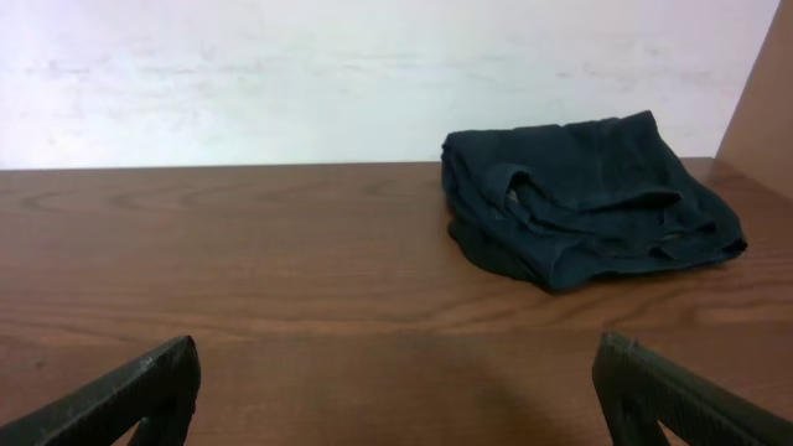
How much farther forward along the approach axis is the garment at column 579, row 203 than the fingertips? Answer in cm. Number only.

29.3

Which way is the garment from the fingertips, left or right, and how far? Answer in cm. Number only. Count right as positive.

18.0

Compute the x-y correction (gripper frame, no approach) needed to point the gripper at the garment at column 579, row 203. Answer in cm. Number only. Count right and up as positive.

(18.0, -7.6)

